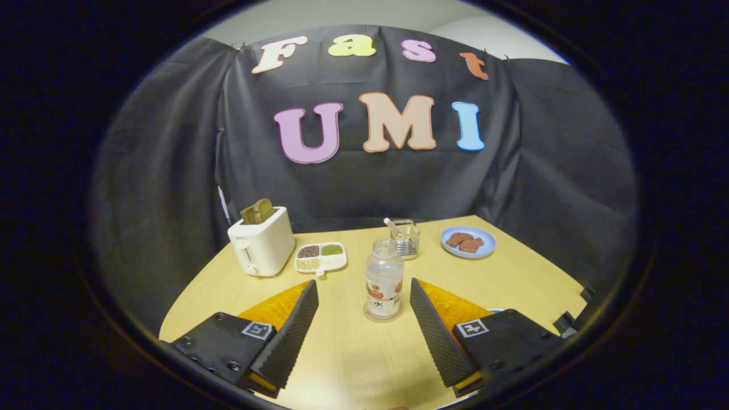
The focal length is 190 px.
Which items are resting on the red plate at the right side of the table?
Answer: The plate is blue; it holds brown pieces.
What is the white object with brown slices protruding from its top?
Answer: It is a toaster.
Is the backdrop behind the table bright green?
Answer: No, it is black.
Can you tell how far the spot near (484, 249) is from the camera?
Answer: 0.503 m
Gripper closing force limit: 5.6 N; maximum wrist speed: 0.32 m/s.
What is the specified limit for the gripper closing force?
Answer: The gripper closing force limit is 5.6 N.
